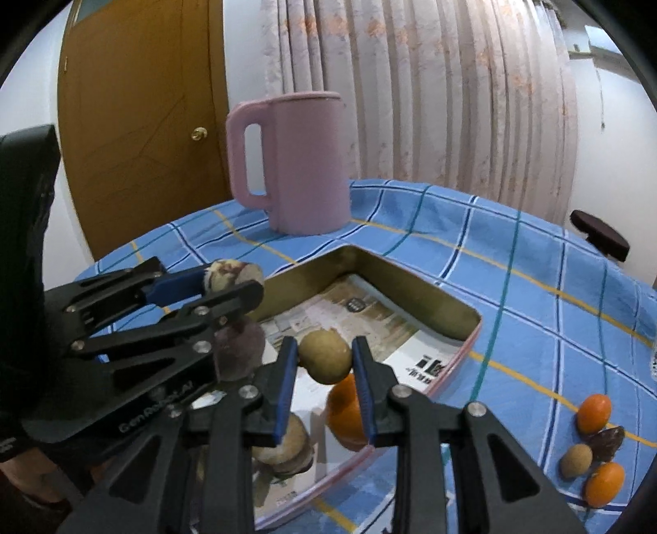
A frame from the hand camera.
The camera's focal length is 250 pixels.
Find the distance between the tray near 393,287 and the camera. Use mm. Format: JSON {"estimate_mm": 223}
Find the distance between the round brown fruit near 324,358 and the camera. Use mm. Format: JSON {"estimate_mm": 108}
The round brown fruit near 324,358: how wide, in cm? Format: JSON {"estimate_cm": 2.7}
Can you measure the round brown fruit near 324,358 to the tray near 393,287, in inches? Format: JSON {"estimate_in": 5.3}
